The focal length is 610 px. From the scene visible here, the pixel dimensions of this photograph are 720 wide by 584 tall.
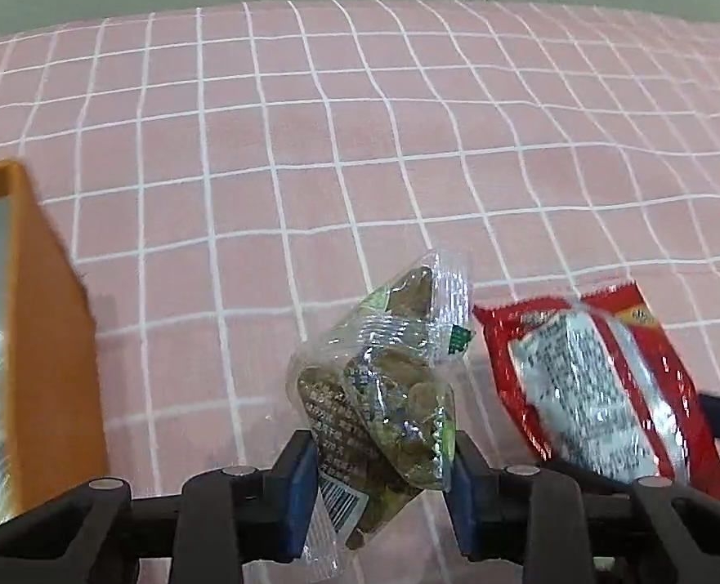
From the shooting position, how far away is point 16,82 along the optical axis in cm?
37.2

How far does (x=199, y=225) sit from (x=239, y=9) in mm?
226

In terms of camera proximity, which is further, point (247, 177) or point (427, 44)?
point (427, 44)

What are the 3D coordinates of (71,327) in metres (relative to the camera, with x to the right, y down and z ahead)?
(-0.117, 0.014, 0.228)

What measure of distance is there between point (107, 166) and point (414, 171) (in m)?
0.183

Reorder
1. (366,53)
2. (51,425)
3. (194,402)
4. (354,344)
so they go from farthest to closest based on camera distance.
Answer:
(366,53), (194,402), (51,425), (354,344)

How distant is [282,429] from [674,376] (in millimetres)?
167

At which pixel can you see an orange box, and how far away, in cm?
(49, 327), 19.4 cm

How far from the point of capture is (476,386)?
287 millimetres

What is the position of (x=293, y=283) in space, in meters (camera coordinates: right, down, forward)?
(-0.033, -0.005, 0.307)

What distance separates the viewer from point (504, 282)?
1.062ft

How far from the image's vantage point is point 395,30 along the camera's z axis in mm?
442

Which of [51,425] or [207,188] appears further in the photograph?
[207,188]

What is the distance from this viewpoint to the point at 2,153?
328mm

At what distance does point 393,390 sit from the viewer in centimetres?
13.6

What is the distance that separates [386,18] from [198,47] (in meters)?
0.150

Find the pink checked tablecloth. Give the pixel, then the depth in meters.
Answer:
(465,148), 0.372 meters

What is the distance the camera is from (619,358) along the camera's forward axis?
21.2 cm

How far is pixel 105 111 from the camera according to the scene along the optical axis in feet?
1.178
